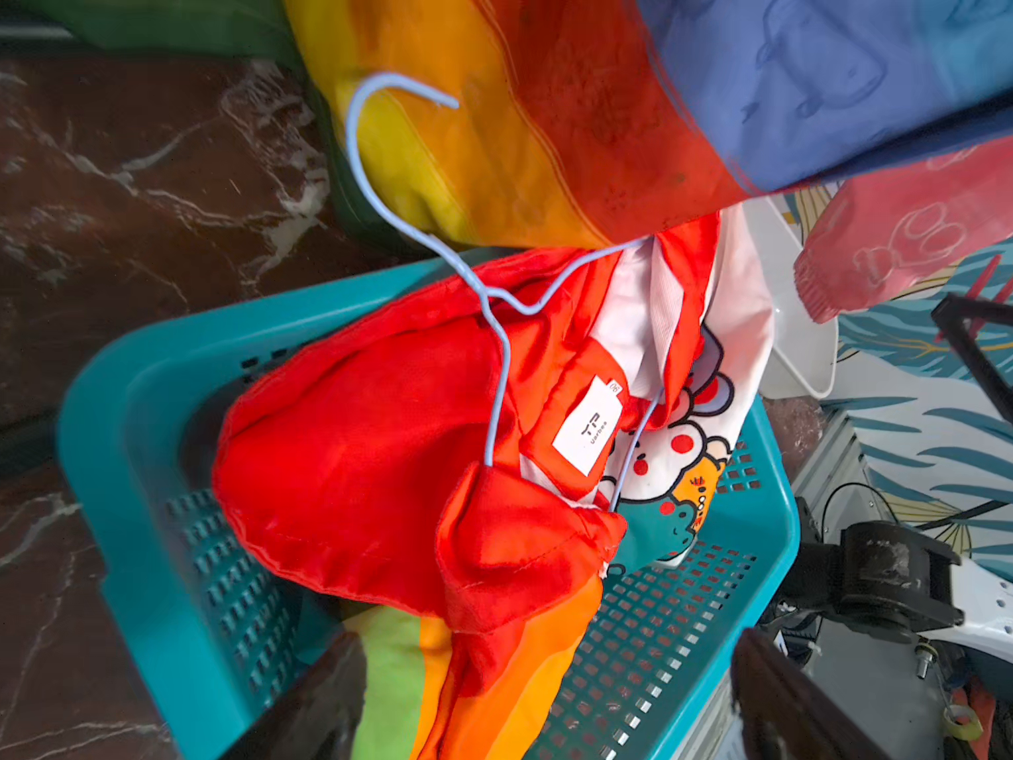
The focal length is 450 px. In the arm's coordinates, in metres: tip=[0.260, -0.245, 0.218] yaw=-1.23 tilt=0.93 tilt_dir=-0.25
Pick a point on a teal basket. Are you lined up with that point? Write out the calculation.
Teal basket: pixel (216, 680)
Spot straight below the gripper: (372, 585)
Gap right in the image ≈ -0.054 m
Gap up in the image ≈ -0.019 m
Image right, in the arm's axes = (cos(yaw), sin(yaw)) = (cos(-1.23), sin(-1.23)) = (0.334, -0.942)
Image up, in the arm's axes = (-sin(yaw), cos(yaw)) = (0.942, 0.334)
Move = gap right × image right + gap up × image up = -0.054 × (0.334, -0.942) + (-0.019) × (0.942, 0.334) = (-0.036, 0.045) m
Goal = tip + move = (0.260, -0.245) + (-0.036, 0.045) = (0.224, -0.200) m
Length of the move = √((-0.036)² + 0.045²) = 0.058 m
Lined up (within 0.02 m)? 0.058 ≥ 0.02, so no
